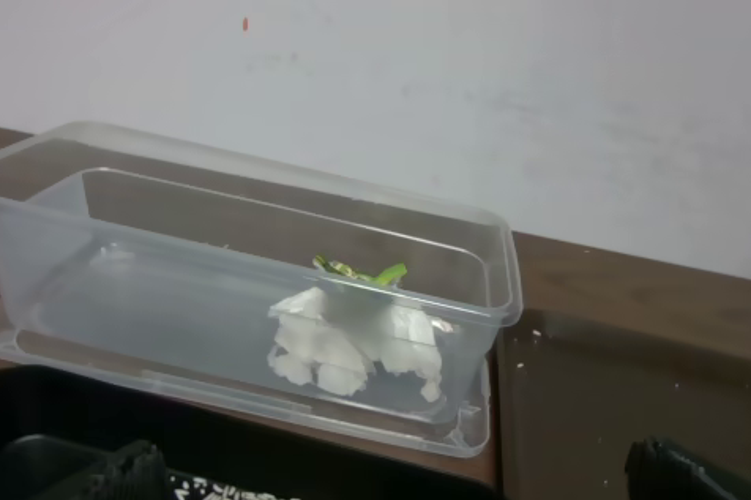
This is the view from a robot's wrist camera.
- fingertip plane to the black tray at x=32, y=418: 13 cm.
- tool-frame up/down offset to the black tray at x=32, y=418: Down: 10 cm.
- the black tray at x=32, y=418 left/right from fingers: Left: 19 cm.
